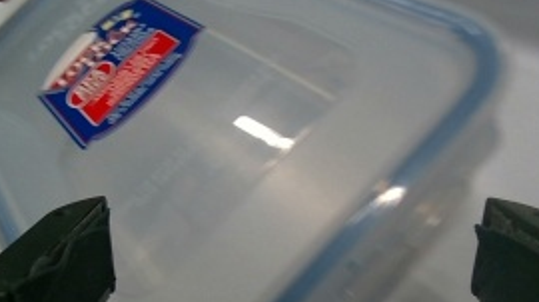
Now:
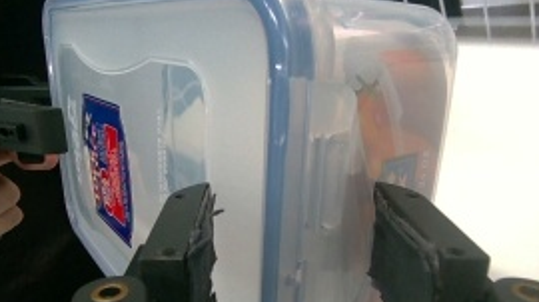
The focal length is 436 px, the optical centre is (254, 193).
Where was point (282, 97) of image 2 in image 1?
moved
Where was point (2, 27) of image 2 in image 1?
out of view
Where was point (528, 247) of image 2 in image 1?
out of view
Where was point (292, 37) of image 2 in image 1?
moved
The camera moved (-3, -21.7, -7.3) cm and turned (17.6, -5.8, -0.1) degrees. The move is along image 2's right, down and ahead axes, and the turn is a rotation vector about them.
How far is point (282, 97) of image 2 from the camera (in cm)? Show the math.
Same point in image 1: it moved, so can't triangulate
Depth ≈ 8.3 cm
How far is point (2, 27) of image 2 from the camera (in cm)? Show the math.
Same point in image 1: out of view, so can't triangulate
Depth ≈ 100.9 cm
